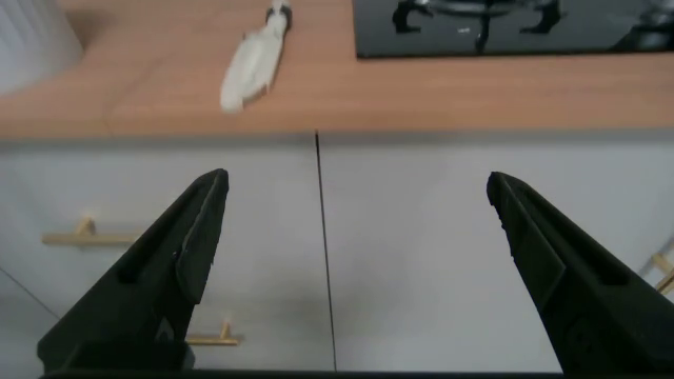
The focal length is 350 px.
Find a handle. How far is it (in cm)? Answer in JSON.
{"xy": [82, 238], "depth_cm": 33.1}
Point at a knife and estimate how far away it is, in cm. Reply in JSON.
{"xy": [251, 72], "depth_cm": 25.1}
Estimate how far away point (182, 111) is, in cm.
23.6
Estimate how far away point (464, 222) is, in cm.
33.4
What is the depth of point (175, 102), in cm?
24.3
